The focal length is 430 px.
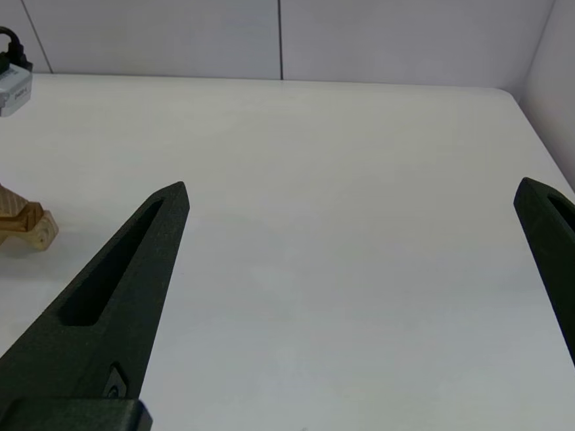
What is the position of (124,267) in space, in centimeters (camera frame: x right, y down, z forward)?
(-3.6, 1.1, 9.5)

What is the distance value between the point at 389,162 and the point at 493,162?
0.128 m

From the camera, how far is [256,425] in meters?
0.287

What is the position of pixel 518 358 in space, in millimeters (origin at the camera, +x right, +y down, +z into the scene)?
(176, 109, 313)

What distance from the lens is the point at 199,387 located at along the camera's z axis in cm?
30.8

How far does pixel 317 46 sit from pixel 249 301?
0.433m

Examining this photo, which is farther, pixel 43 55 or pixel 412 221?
pixel 43 55

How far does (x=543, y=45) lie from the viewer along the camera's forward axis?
1.909 ft

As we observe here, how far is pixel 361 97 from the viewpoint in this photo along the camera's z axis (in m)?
0.639

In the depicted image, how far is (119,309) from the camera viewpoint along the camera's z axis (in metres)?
0.082

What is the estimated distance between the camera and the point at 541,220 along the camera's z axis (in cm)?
10.6

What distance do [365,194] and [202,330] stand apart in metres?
0.228

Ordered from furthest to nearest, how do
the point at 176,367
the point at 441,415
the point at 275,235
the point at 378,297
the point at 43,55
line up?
1. the point at 43,55
2. the point at 275,235
3. the point at 378,297
4. the point at 176,367
5. the point at 441,415

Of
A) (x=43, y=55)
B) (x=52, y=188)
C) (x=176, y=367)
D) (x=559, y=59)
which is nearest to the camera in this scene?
(x=176, y=367)

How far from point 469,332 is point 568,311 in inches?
10.35

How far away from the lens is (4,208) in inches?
15.21

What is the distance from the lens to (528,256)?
1.274ft

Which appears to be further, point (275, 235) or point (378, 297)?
point (275, 235)

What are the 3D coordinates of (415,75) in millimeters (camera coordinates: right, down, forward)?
(200, -219, 648)

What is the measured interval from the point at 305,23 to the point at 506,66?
0.312 m

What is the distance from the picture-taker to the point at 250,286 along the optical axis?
0.374m

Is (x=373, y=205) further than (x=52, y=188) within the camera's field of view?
No

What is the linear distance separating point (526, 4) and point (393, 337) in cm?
51.5
